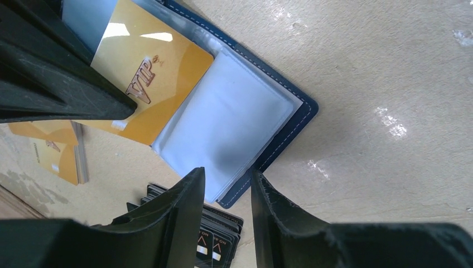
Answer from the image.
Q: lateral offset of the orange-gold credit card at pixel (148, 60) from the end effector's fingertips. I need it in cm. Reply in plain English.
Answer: Looks like 4.3 centimeters left.
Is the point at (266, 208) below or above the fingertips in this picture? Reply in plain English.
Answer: In the picture, the point at (266, 208) is below the fingertips.
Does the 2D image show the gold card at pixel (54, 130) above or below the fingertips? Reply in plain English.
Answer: The gold card at pixel (54, 130) appears above the fingertips in the 2D image.
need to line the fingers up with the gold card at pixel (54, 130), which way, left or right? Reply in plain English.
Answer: Should be left.
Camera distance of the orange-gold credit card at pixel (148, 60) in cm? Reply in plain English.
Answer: The depth is 13.3 centimeters.
